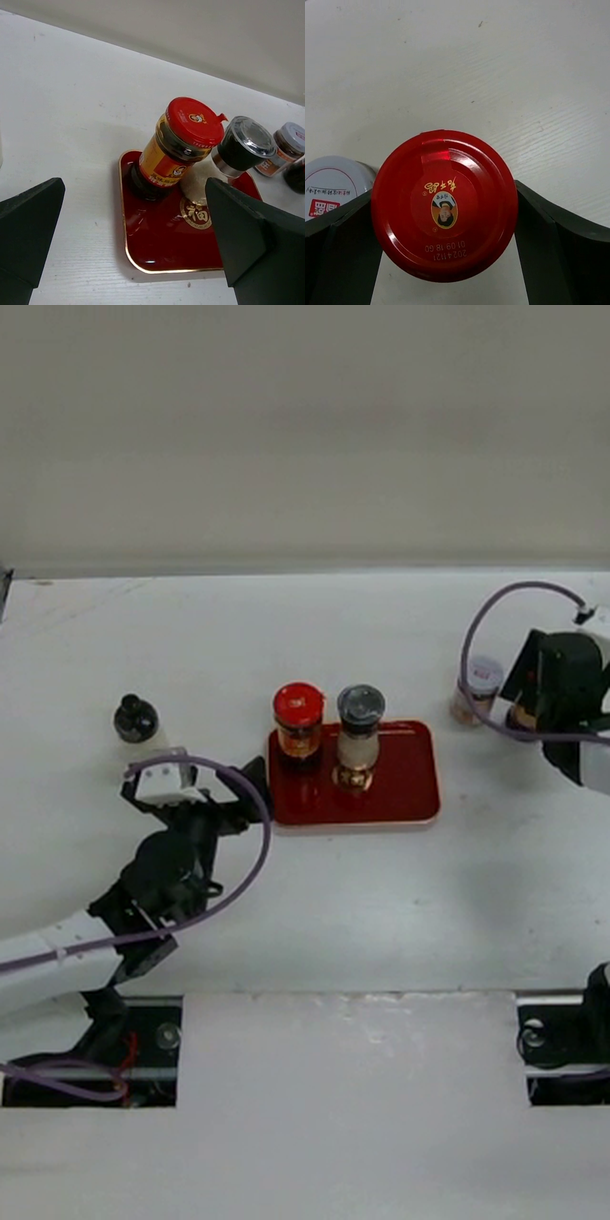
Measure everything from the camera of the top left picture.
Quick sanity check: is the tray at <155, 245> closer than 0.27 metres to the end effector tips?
yes
